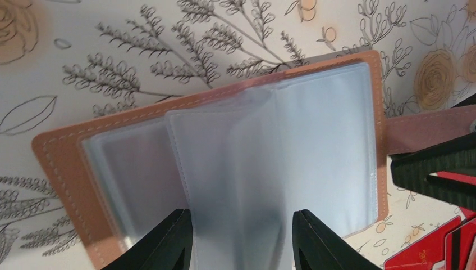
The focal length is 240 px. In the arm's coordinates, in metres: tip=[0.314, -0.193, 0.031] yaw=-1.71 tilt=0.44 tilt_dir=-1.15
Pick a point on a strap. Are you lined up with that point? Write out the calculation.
Strap: pixel (417, 131)
Where the gripper would land: (235, 210)
Offset right in the image ≈ 0.109 m
Offset up in the image ≈ 0.025 m
Image right, in the arm's axes = (cos(yaw), sin(yaw)) = (cos(-1.71), sin(-1.71)) = (-0.139, -0.990)
Image up, in the arm's axes = (-sin(yaw), cos(yaw)) = (0.990, -0.139)
Move = offset right * image right + offset up * image up = 0.109 * (-0.139, -0.990) + 0.025 * (0.990, -0.139) = (0.010, -0.111) m
New position = tip + move = (0.314, -0.193) + (0.010, -0.111) = (0.324, -0.304) m
Length of the move = sqrt(0.010^2 + (-0.111)^2) = 0.111 m
Lined up (within 0.02 m)? 0.111 >= 0.02, so no
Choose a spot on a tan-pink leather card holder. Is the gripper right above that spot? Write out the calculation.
Tan-pink leather card holder: pixel (58, 149)
Where the gripper would land: (235, 210)
Offset right in the image ≈ -0.063 m
Offset up in the image ≈ 0.031 m
Image right, in the arm's axes = (cos(yaw), sin(yaw)) = (cos(-1.71), sin(-1.71)) = (-0.139, -0.990)
Image up, in the arm's axes = (-sin(yaw), cos(yaw)) = (0.990, -0.139)
Move = offset right * image right + offset up * image up = -0.063 * (-0.139, -0.990) + 0.031 * (0.990, -0.139) = (0.039, 0.058) m
New position = tip + move = (0.314, -0.193) + (0.039, 0.058) = (0.353, -0.135) m
Length of the move = sqrt(0.039^2 + 0.058^2) = 0.070 m
Lined up (within 0.02 m)? 0.070 >= 0.02, so no
